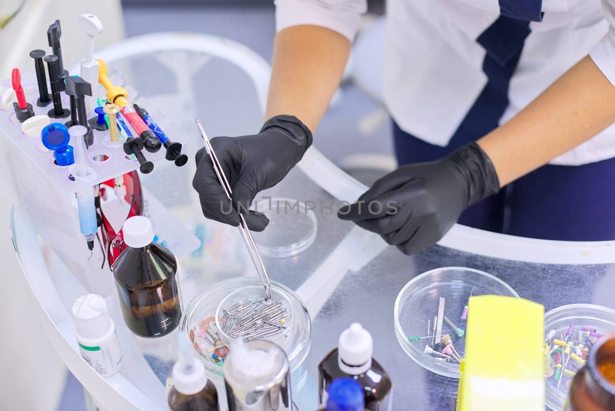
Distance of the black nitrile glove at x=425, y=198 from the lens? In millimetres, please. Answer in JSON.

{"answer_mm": 744}

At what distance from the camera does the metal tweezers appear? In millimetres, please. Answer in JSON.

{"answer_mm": 703}

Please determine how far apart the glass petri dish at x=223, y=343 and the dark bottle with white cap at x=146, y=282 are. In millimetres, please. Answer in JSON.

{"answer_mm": 73}

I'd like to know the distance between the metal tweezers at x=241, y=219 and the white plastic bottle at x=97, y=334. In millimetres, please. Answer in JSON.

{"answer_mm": 148}

